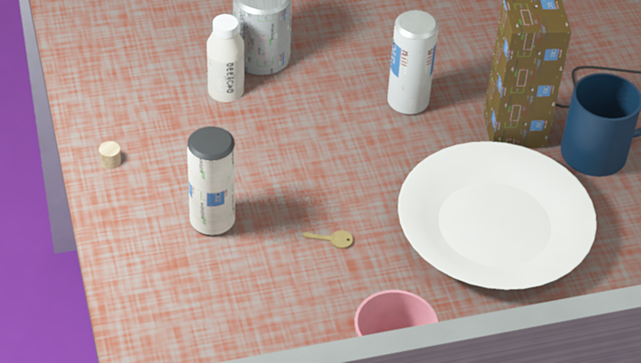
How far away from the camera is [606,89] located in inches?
72.06

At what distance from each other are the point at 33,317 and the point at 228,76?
0.784m

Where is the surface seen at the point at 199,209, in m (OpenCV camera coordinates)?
(-0.139, 0.032, 1.706)

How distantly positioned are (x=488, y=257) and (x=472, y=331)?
627mm

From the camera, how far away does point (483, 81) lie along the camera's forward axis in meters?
1.939

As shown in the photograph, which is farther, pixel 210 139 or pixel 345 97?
pixel 345 97

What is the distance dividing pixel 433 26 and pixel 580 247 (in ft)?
1.056

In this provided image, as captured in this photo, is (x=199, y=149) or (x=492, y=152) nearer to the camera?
(x=199, y=149)

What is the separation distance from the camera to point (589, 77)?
181.2 cm

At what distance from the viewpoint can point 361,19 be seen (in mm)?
2014

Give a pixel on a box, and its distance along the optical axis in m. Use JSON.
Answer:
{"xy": [526, 72], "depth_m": 1.761}

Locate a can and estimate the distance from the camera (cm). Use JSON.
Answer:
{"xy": [212, 180], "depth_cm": 166.6}

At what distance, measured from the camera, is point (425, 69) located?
1.836 m

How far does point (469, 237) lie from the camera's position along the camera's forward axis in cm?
174.7

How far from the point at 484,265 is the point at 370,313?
19.4 cm

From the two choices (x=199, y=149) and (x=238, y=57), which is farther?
(x=238, y=57)

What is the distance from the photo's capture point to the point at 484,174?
1.813 m

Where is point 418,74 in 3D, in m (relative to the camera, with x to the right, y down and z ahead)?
(0.121, -0.132, 1.836)

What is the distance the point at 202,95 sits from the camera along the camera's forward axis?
1899mm
